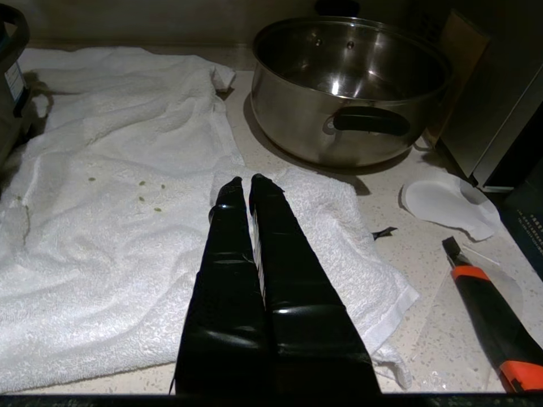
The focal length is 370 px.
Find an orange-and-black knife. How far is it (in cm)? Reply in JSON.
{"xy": [529, 373], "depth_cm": 28.3}
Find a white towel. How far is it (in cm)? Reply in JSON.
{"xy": [54, 308], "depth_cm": 32.3}
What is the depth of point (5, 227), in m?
0.372
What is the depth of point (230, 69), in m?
0.592
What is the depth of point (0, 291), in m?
0.330
